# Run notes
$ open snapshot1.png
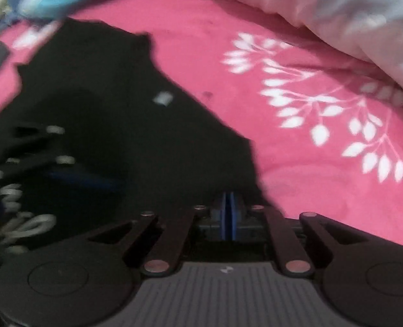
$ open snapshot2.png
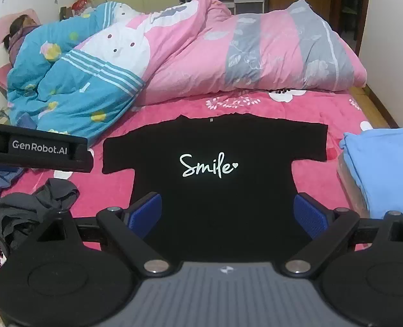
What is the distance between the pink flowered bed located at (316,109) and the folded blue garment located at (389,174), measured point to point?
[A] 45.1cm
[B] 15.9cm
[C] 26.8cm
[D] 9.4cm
[A] 45.1cm
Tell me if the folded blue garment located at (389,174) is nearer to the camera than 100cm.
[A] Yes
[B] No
[A] Yes
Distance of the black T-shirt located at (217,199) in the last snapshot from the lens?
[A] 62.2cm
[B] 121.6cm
[A] 62.2cm
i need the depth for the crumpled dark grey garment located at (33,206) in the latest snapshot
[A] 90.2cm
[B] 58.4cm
[B] 58.4cm
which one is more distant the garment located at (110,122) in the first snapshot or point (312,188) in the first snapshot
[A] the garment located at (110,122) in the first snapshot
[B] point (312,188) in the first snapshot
[A] the garment located at (110,122) in the first snapshot
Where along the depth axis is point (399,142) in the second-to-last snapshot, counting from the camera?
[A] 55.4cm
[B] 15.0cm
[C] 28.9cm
[B] 15.0cm
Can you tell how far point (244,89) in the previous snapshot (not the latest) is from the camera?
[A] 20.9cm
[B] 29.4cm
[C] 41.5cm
[A] 20.9cm
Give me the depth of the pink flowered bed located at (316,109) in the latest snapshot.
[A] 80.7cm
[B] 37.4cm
[A] 80.7cm
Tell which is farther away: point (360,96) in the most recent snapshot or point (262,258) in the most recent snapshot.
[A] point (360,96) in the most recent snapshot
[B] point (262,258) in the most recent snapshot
[A] point (360,96) in the most recent snapshot
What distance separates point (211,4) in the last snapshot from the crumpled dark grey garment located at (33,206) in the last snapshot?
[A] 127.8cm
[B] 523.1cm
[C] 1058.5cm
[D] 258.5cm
[A] 127.8cm
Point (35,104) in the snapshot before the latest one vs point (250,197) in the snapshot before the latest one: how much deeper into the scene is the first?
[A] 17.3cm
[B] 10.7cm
[B] 10.7cm
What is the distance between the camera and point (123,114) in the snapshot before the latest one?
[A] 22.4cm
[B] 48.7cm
[A] 22.4cm
